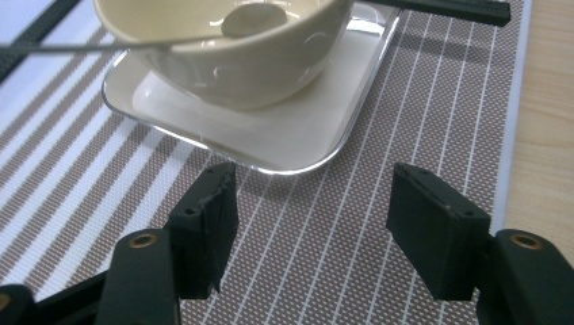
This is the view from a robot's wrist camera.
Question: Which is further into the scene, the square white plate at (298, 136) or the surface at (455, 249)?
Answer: the square white plate at (298, 136)

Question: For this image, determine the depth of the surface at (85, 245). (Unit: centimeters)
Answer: 15.1 cm

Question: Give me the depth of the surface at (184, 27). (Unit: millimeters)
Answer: 175 mm

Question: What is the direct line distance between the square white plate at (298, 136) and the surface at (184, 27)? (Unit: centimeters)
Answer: 9.5 cm

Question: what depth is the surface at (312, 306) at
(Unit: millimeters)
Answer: 127 mm

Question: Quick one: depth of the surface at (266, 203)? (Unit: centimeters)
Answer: 15.0 cm

